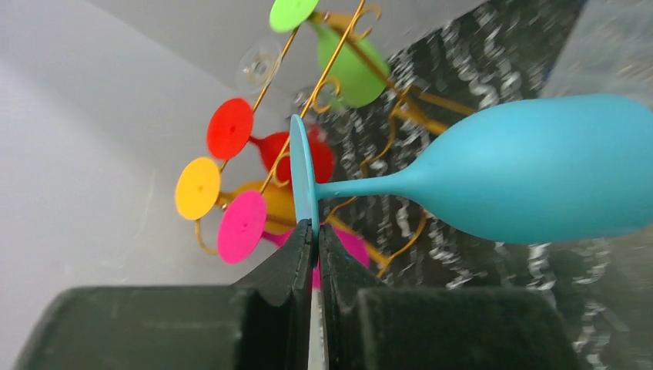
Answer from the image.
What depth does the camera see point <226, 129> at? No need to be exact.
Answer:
38 cm
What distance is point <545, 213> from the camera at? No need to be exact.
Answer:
15 cm
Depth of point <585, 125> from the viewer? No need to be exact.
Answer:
15 cm
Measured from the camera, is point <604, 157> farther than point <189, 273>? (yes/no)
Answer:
No
